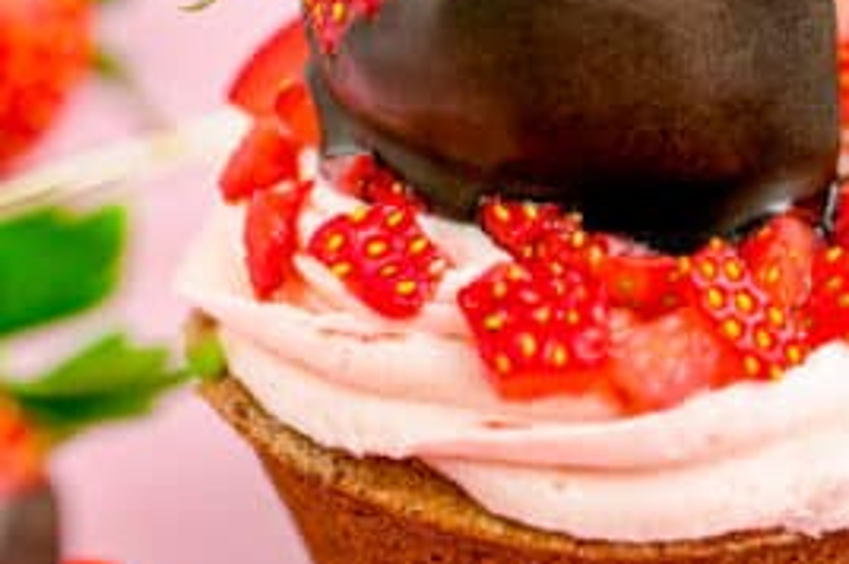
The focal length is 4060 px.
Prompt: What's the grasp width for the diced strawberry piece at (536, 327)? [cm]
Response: 1 centimeter

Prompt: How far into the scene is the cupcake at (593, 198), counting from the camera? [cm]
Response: 31 centimeters

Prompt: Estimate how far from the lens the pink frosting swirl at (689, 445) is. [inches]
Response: 12 inches

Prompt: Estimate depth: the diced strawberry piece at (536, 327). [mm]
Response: 299 millimeters

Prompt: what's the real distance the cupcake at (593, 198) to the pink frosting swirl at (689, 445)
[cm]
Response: 2 centimeters

